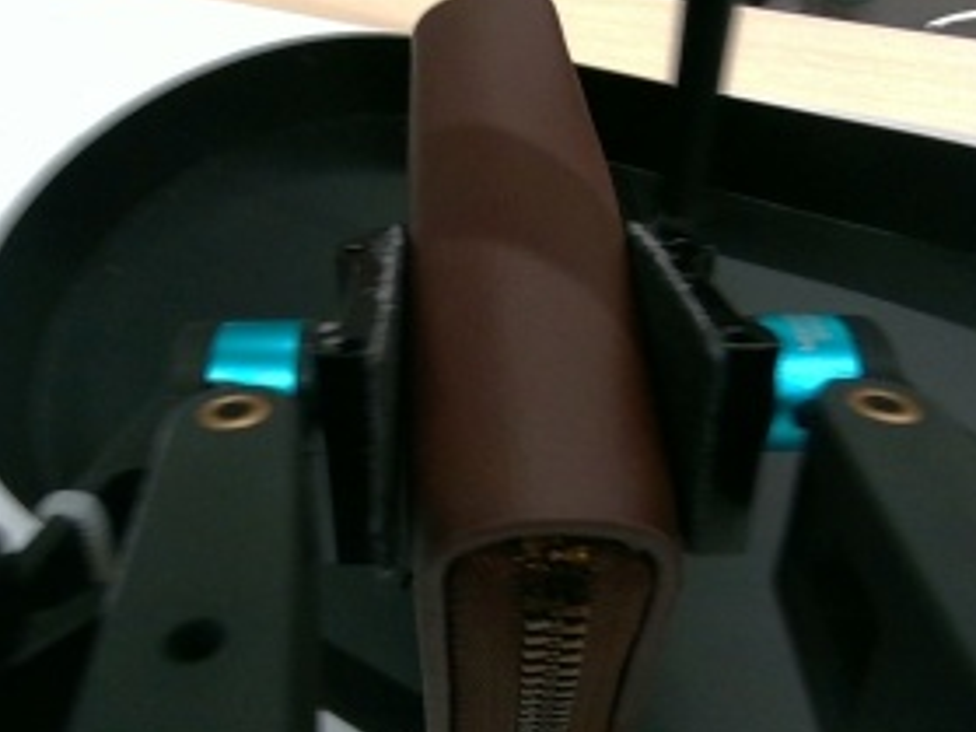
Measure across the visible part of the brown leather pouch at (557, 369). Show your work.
True size ≈ 2.8 cm
Edges: (414, 369), (641, 369)
Size in the image = 641 - 414 = 227 px
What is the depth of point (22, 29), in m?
0.314
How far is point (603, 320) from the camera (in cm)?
9.4
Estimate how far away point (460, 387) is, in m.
0.088
